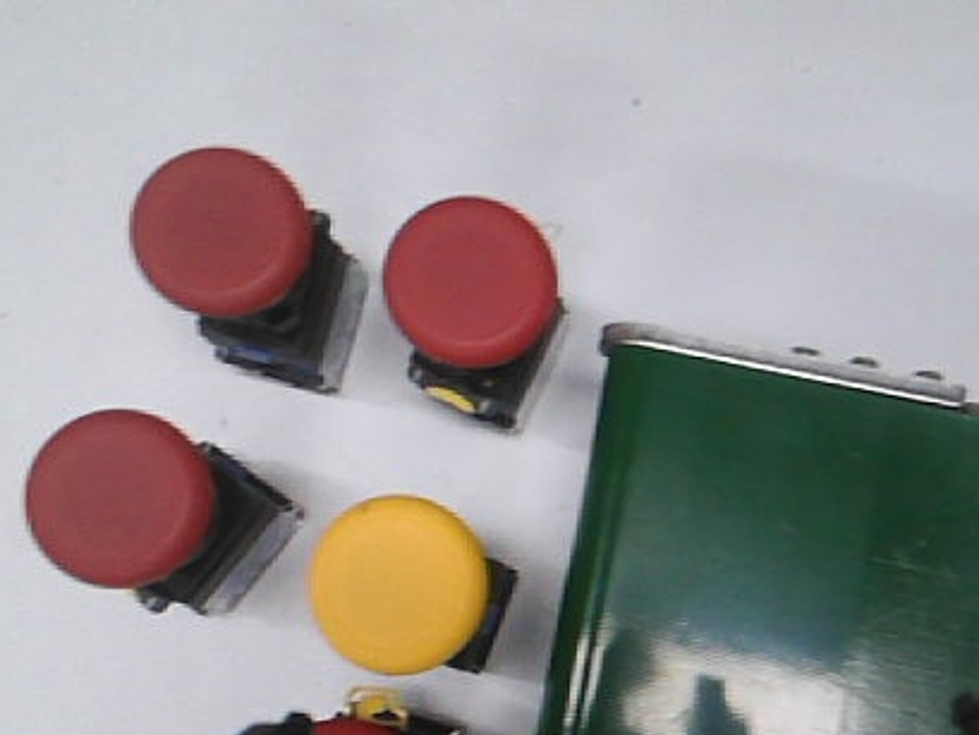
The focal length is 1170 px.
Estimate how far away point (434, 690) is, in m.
0.319
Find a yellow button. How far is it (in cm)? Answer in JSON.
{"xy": [398, 573], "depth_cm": 24.7}
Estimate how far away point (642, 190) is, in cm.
33.8
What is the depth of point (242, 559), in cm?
29.7
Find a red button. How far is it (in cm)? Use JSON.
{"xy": [216, 221], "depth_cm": 25.7}
